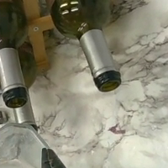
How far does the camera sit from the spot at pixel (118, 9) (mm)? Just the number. 493
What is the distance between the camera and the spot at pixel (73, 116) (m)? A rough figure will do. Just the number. 0.52
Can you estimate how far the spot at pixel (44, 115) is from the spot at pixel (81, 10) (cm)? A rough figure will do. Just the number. 23
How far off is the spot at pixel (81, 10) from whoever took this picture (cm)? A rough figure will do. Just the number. 40
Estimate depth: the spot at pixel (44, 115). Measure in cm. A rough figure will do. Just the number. 56
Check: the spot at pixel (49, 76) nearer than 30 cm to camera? No
